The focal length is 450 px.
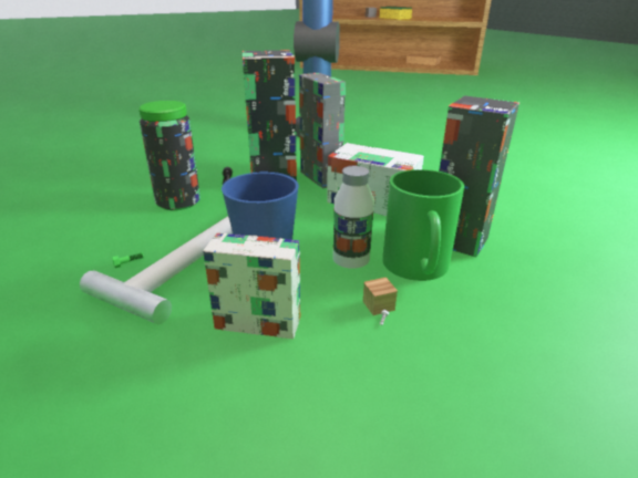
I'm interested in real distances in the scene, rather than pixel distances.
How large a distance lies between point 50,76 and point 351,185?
157.2 cm

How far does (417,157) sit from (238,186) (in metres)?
0.290

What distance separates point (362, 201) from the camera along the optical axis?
0.517 metres

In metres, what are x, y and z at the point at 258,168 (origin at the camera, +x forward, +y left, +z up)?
(0.739, 0.099, 0.115)

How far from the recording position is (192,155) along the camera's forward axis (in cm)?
67.1

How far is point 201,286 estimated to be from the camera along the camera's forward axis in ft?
1.716

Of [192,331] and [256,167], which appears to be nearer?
[192,331]

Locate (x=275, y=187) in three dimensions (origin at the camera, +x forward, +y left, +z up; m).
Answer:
(0.538, 0.052, 0.061)

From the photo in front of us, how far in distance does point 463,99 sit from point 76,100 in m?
1.187

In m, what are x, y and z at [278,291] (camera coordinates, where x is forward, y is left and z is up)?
(0.419, 0.038, -0.049)

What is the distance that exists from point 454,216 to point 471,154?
81 millimetres

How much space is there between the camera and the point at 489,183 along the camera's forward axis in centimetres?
53.1

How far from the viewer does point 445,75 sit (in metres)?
1.661

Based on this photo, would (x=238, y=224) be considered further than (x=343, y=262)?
No

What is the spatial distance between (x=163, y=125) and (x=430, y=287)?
0.416 metres

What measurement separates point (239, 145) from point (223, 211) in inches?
12.48

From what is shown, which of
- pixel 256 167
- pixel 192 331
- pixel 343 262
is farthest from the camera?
pixel 256 167

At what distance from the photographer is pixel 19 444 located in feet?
1.124

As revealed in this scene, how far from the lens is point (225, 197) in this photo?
1.579ft

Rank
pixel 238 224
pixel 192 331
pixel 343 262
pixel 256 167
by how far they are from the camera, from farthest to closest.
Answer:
pixel 256 167 > pixel 343 262 > pixel 238 224 > pixel 192 331

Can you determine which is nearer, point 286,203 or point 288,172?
point 286,203

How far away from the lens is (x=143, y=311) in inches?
17.87

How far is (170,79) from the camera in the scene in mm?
1586
